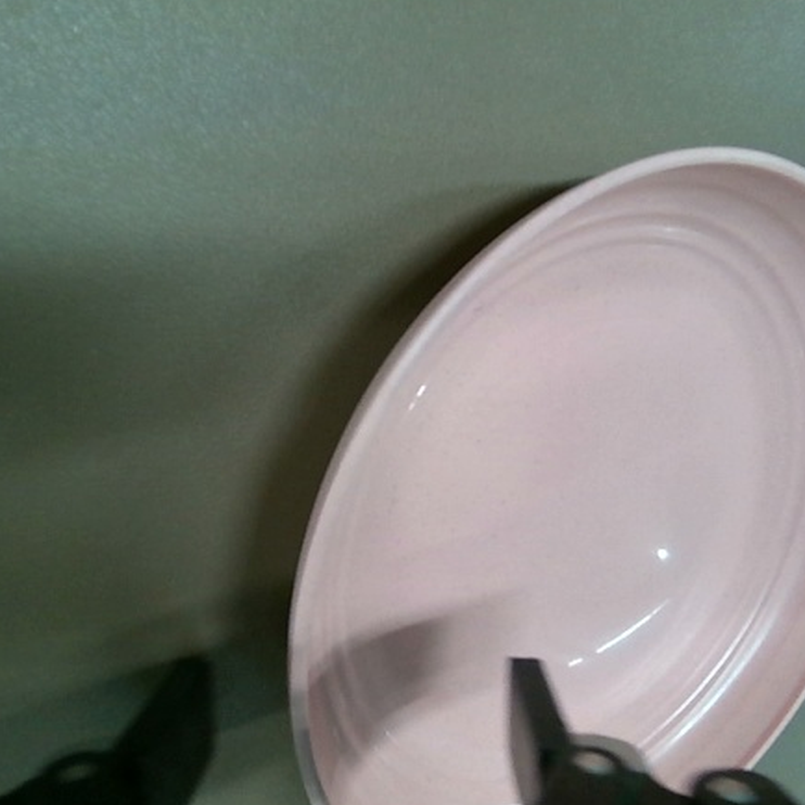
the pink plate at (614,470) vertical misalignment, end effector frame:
4.6 centimetres up
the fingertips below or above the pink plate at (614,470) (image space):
below
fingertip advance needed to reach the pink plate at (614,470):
3.0 centimetres
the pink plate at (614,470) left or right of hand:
right
